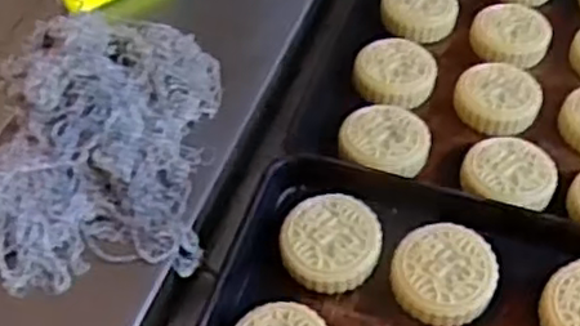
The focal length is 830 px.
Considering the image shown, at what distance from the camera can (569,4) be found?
831 millimetres

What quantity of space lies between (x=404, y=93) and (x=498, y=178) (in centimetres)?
12.0

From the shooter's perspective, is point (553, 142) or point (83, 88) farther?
point (553, 142)

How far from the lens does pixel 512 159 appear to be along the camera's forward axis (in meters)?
0.66

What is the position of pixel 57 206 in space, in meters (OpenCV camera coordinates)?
(-0.162, 0.030, 0.585)

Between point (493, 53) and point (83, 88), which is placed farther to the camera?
point (493, 53)

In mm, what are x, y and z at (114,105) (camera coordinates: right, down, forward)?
(-126, -42, 598)

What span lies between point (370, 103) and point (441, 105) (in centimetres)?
6.6

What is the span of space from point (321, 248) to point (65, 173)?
0.19 metres

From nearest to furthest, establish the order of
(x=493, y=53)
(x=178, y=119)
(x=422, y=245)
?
(x=422, y=245) → (x=178, y=119) → (x=493, y=53)

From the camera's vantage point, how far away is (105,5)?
74.0 centimetres

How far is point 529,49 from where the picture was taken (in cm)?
76.0

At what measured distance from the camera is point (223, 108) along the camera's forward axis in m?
0.67

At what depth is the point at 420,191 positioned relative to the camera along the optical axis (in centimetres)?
63.0

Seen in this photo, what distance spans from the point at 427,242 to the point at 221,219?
168mm

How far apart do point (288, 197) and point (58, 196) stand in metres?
0.17

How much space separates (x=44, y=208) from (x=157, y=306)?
10.5 cm

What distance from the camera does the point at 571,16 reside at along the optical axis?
0.81 metres

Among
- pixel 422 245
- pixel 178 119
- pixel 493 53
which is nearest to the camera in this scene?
pixel 422 245

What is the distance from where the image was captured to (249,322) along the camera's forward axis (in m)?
0.56

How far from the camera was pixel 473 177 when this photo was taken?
65.1cm

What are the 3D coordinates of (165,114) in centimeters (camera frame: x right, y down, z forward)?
(-9.5, -3.8, 63.9)

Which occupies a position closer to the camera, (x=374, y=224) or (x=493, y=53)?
(x=374, y=224)
